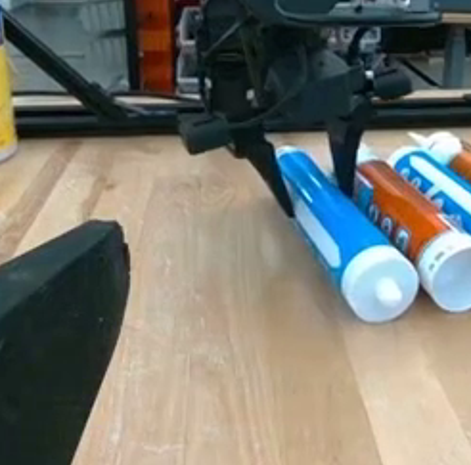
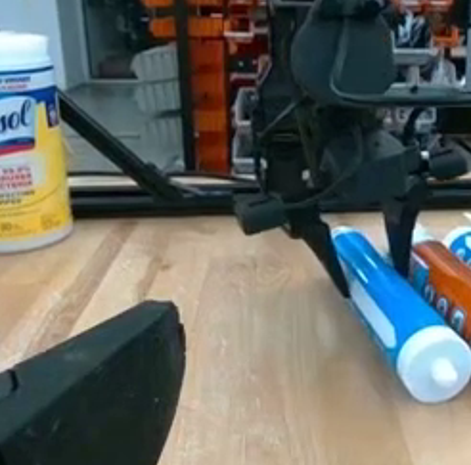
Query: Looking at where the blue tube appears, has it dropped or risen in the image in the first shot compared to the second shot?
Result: risen
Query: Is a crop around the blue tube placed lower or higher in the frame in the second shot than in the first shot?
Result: lower
